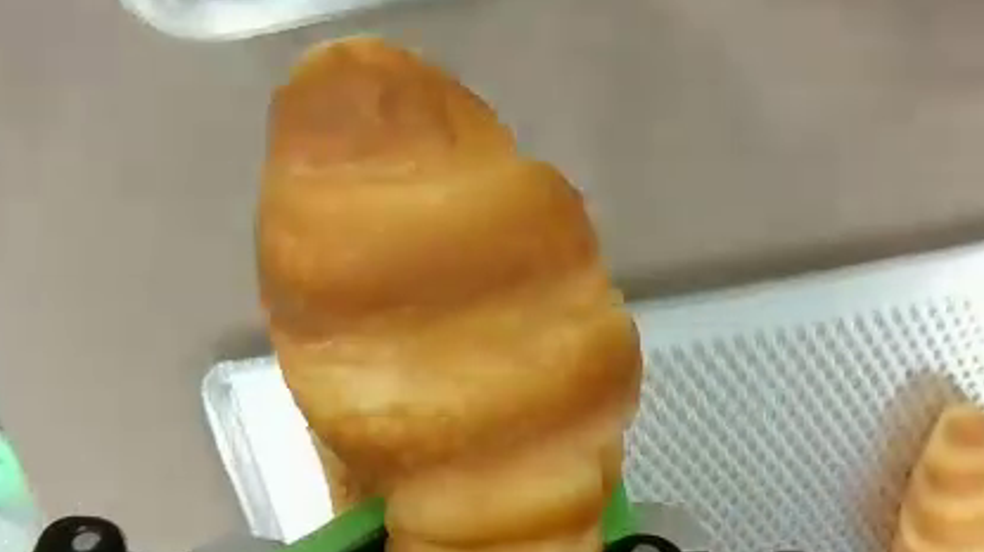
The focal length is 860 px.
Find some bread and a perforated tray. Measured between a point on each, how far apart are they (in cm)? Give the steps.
Bread: at (454, 330), depth ≈ 10.0 cm
Perforated tray: at (795, 389), depth ≈ 32.6 cm
Difference in the image plane ≈ 13.6 cm
Depth difference = 32.6 - 10.0 = 22.6 cm
Total distance = sqrt(difference in the image plane^2 + depth difference^2) = sqrt(13.6^2 + 22.6^2) = 26.4 cm
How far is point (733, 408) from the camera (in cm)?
32.8
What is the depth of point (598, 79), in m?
0.280
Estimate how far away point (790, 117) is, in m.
0.286
